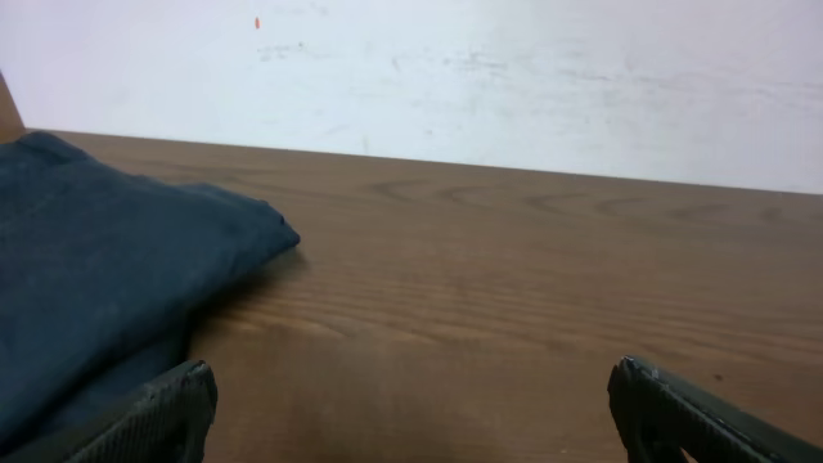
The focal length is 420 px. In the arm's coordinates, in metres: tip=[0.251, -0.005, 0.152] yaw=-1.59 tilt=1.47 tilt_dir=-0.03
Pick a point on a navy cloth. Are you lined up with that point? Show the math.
Navy cloth: at (124, 245)
Going straight down, the gripper lands: below the image
Gap right in the image ≈ -0.169 m
Gap up in the image ≈ 0.144 m
Image right, in the arm's axes = (cos(yaw), sin(yaw)) = (cos(-1.59), sin(-1.59)) = (-0.019, -1.000)
Image up, in the arm's axes = (-sin(yaw), cos(yaw)) = (1.000, -0.019)
Move = gap right * image right + gap up * image up = -0.169 * (-0.019, -1.000) + 0.144 * (1.000, -0.019) = (0.147, 0.166) m
Goal = tip + move = (0.251, -0.005) + (0.147, 0.166) = (0.398, 0.161) m
Distance to move = sqrt(0.147^2 + 0.166^2) = 0.222 m
Lined up (within 0.02 m)? 0.222 >= 0.02, so no
